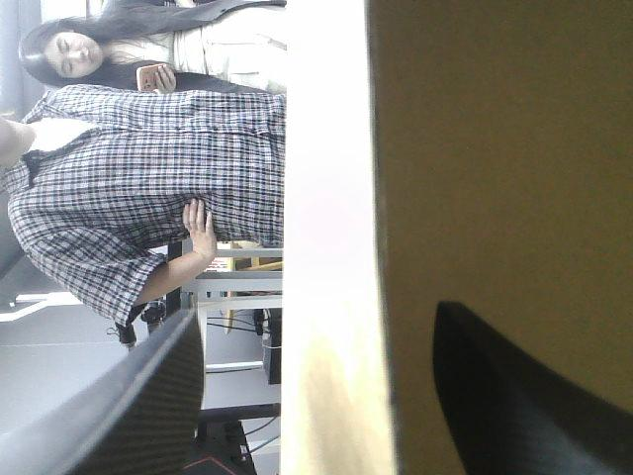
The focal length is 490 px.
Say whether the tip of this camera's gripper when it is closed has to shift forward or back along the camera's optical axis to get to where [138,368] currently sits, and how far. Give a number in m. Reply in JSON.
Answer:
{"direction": "back", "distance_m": 0.032}

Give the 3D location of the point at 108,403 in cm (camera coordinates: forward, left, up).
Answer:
(7.8, 3.2, -3.0)

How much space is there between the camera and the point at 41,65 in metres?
1.630

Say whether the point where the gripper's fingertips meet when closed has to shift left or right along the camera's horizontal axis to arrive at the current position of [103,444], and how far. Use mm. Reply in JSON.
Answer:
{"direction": "left", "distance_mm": 30}

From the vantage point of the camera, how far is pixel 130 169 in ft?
2.876

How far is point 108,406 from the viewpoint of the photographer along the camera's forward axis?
0.251 ft

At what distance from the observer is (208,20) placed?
1.748 meters

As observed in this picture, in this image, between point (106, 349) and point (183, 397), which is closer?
point (183, 397)

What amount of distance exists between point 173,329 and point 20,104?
11.111ft

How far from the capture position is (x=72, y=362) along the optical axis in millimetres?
3356

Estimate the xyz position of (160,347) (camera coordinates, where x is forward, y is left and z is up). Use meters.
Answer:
(0.095, 0.029, -0.026)

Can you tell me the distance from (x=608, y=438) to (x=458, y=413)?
0.042 meters

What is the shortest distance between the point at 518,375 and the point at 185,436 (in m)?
0.069

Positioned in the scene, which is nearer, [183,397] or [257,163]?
[183,397]

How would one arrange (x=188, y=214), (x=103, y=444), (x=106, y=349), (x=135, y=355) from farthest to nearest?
1. (x=106, y=349)
2. (x=188, y=214)
3. (x=135, y=355)
4. (x=103, y=444)

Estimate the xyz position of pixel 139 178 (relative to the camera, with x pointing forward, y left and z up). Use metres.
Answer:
(0.876, 0.308, 0.062)

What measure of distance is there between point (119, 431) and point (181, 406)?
0.030m

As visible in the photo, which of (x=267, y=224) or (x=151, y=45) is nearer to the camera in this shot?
(x=267, y=224)

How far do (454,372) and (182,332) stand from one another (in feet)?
0.190

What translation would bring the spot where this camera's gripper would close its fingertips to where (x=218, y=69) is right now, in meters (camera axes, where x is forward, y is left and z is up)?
(1.666, 0.345, 0.554)

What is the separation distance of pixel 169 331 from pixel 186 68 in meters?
1.808

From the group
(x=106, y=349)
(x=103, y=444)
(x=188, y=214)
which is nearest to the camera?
(x=103, y=444)

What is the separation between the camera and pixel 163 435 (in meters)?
0.093

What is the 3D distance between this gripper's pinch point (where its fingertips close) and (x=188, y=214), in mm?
819

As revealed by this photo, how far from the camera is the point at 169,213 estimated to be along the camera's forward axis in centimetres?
89.9

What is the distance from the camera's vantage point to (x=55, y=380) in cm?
328.3

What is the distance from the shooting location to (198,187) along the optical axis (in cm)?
89.0
